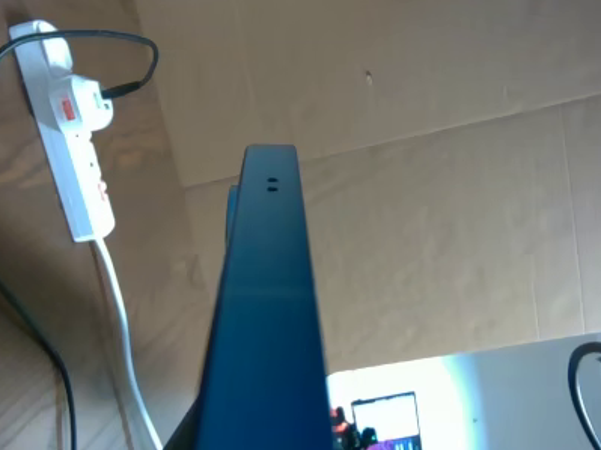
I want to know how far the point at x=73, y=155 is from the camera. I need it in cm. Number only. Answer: 44.2
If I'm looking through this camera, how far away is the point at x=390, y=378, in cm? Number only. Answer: 328.3
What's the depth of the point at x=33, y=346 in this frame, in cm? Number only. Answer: 36.6
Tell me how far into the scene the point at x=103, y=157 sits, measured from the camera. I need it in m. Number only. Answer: 0.572
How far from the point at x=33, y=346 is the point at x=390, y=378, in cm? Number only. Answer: 316.3
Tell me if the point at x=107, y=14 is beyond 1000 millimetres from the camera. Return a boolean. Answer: false
